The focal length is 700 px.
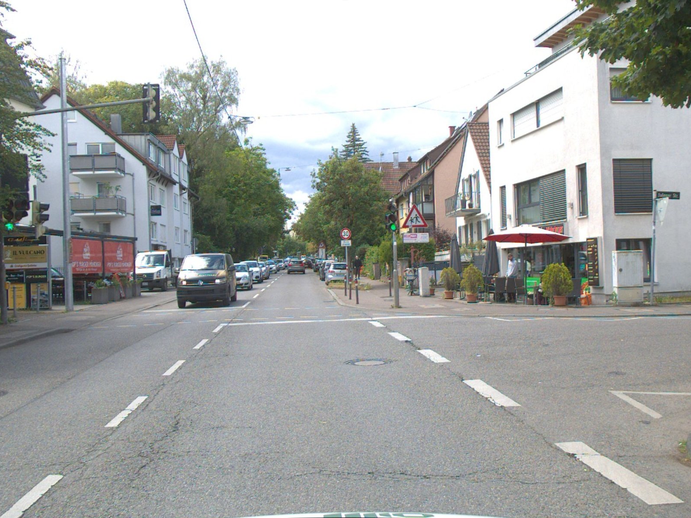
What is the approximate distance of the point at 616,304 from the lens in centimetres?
1989

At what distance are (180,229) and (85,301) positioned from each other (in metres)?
30.5

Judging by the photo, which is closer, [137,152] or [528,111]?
[528,111]

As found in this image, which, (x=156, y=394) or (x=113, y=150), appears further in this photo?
(x=113, y=150)

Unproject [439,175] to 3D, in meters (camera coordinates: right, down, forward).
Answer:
(6.99, -5.98, 52.00)

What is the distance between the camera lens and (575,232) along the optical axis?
23.8 meters

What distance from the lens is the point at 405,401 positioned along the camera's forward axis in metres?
7.76

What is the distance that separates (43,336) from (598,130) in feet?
55.9

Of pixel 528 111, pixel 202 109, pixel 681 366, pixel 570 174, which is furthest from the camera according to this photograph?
pixel 202 109

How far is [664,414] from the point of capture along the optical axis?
695 centimetres

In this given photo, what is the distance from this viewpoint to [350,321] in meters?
18.2

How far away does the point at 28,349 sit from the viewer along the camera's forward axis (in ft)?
44.5

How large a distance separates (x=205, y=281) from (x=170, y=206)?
32291 millimetres

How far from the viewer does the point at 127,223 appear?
48.6 m

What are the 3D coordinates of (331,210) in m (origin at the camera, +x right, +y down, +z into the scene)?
(-0.76, -2.58, 38.47)

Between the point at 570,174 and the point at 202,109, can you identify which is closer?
the point at 570,174

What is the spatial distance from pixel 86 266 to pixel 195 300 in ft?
23.0

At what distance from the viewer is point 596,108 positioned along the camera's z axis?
22.1m

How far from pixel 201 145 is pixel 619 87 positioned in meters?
65.5

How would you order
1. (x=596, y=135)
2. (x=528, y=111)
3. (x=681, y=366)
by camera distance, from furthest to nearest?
(x=528, y=111) > (x=596, y=135) > (x=681, y=366)

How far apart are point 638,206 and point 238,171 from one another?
180ft

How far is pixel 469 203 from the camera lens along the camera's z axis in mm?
42682

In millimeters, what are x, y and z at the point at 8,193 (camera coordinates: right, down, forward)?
(-8205, -1524, 16951)
